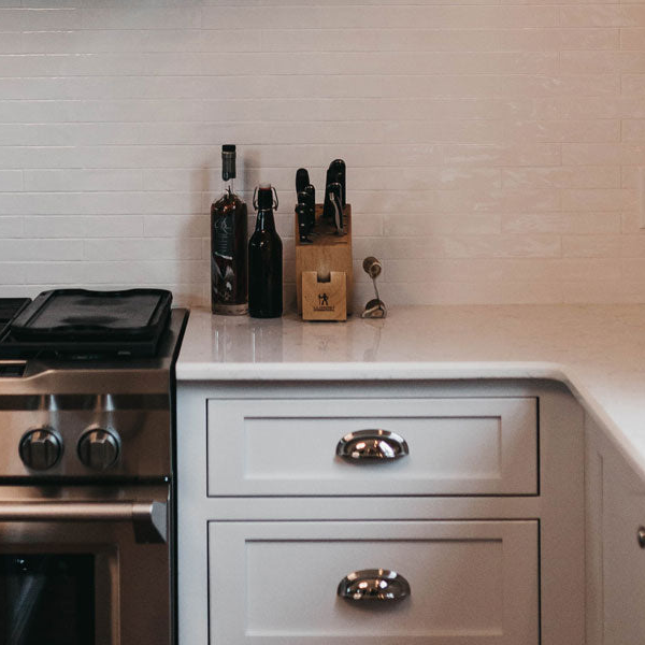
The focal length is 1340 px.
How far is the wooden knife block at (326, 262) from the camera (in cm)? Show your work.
Opposite edges: (322, 204), (326, 321)
Actual span ≈ 24.0 cm
Apparent span = √((326 - 322)² + (321 - 204)²) = 117 px
Depth = focal length · actual span / apparent span = 1340 · 24.0 / 117 = 274.9 cm
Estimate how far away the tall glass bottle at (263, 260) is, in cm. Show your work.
Opposite edges: (266, 185), (265, 318)
Actual span ≈ 27.6 cm
Apparent span = √((266 - 265)² + (318 - 185)²) = 133 px
Depth = focal length · actual span / apparent span = 1340 · 27.6 / 133 = 278.1 cm
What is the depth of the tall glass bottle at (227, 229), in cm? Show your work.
Opposite edges: (229, 143), (229, 315)
Actual span ≈ 35.9 cm
Apparent span = 315 - 143 = 172 px
Depth = focal length · actual span / apparent span = 1340 · 35.9 / 172 = 279.7 cm
